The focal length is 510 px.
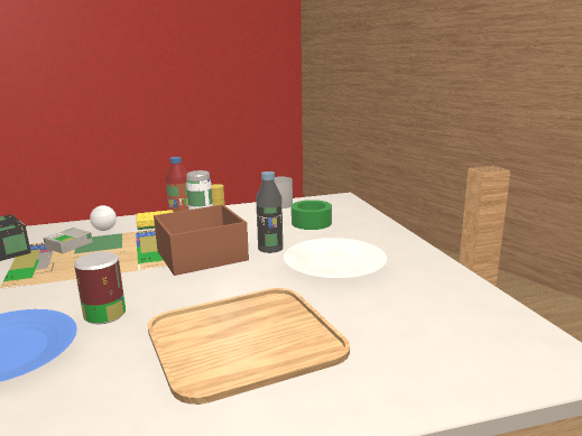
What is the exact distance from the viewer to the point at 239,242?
110.3 centimetres

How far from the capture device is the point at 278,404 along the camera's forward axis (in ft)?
2.20

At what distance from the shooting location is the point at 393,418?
25.40 inches

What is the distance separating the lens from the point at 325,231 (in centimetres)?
129.4

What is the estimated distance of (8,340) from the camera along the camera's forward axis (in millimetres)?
818

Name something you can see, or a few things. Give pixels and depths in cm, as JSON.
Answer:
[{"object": "ball", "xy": [102, 218], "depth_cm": 129.1}, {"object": "bottle", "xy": [269, 215], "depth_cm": 113.6}, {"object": "bin", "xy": [201, 242], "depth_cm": 106.2}]

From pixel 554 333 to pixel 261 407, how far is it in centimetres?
49.0

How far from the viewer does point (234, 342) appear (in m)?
0.81

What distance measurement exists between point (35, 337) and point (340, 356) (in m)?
0.50

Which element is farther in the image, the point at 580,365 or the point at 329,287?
the point at 329,287

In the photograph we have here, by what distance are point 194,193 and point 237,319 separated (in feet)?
1.62

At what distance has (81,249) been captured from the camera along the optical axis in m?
1.21

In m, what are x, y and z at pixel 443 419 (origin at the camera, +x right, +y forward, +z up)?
(0.190, 0.643, -0.252)

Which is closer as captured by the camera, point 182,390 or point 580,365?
point 182,390

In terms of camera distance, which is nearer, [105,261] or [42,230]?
[105,261]

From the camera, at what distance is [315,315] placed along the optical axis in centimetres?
87.6

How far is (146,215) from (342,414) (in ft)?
2.87

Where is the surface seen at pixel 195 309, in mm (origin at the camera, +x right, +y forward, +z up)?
(-171, 906, -165)
